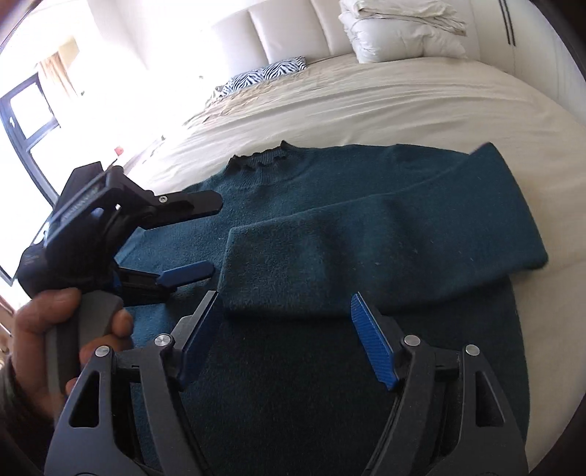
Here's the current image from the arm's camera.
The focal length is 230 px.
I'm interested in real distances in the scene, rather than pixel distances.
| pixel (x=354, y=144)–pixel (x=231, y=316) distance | 22 cm |
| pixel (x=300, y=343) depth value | 12 cm |
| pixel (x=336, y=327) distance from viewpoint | 12 cm |
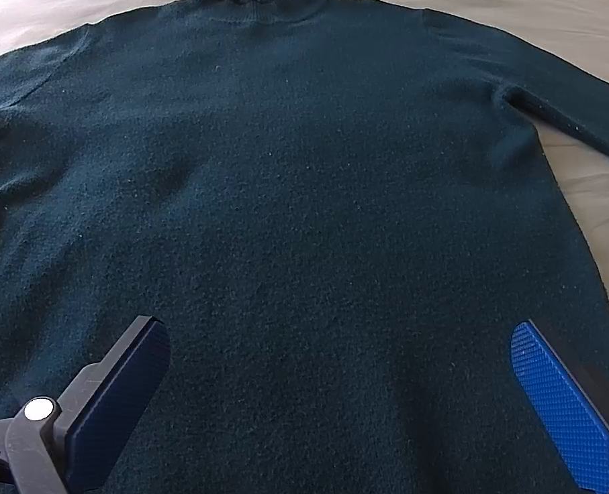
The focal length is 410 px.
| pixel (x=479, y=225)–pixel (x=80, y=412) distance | 23 cm |
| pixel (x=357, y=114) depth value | 29 cm |
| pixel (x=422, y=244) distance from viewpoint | 23 cm |
